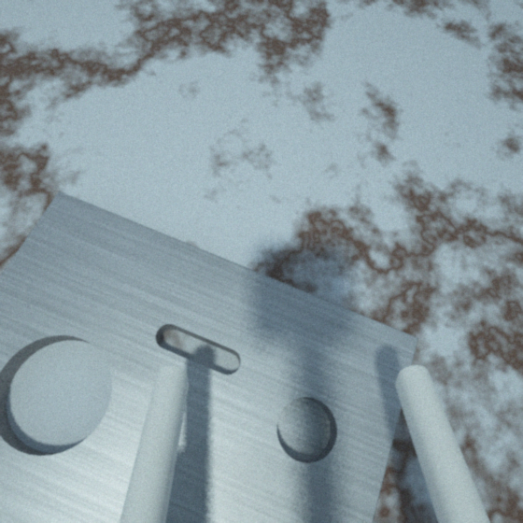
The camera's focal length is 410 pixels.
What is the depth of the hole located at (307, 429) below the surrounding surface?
1 cm
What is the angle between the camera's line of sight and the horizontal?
69 degrees
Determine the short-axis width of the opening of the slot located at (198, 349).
1 cm
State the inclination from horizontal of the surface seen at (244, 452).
0 degrees
